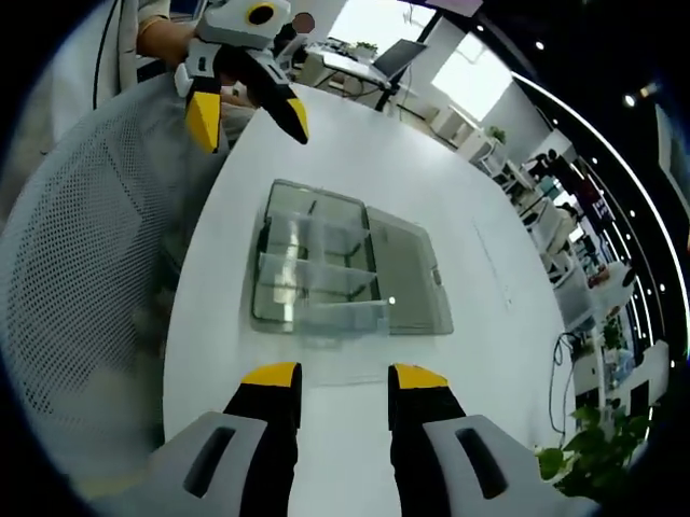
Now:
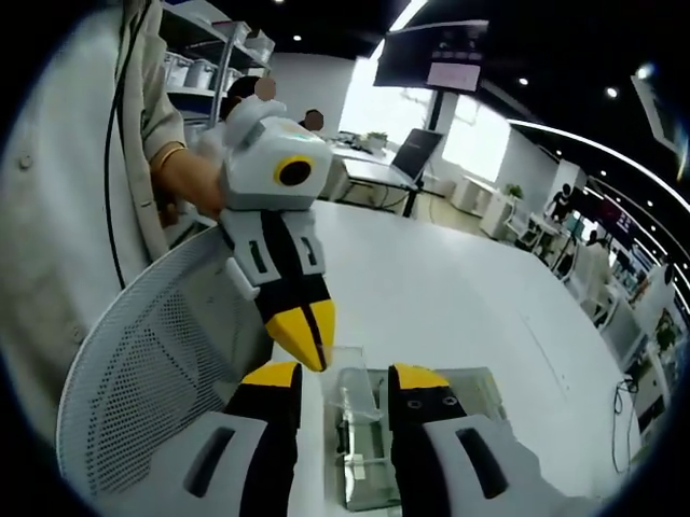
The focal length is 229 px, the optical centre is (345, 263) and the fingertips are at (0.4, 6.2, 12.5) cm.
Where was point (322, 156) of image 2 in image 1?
[283, 7]
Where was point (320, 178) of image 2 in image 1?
[279, 23]
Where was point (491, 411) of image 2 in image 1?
[425, 272]
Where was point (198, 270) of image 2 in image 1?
[154, 101]
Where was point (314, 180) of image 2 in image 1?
[274, 23]
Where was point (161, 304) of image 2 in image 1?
[119, 122]
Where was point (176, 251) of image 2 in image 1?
[141, 84]
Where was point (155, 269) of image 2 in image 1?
[120, 97]
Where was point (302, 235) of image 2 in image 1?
[268, 63]
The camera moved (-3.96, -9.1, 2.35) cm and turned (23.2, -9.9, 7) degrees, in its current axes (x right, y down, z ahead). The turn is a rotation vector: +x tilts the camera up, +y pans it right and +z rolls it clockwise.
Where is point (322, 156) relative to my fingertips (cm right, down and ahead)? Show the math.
Match in image 1: (283, 7)
Lens distortion: too large to triangulate
Estimated depth ≈ 14.4 cm
Right of the camera ≈ -1.6 cm
Down from the camera ≈ -7.3 cm
From the fingertips = (right, down, depth) - fingertips = (-1.6, -7.3, 14.4) - (0.4, 6.2, 12.5) = (-2.0, -13.5, 1.9) cm
Would closing now pinch that exact spot? no
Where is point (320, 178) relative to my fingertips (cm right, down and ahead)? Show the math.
Match in image 1: (279, 23)
Lens distortion: too large to triangulate
Estimated depth ≈ 16.1 cm
Right of the camera ≈ -1.8 cm
Down from the camera ≈ -6.4 cm
From the fingertips = (right, down, depth) - fingertips = (-1.8, -6.4, 16.1) - (0.4, 6.2, 12.5) = (-2.2, -12.6, 3.6) cm
Would closing now pinch that exact spot? no
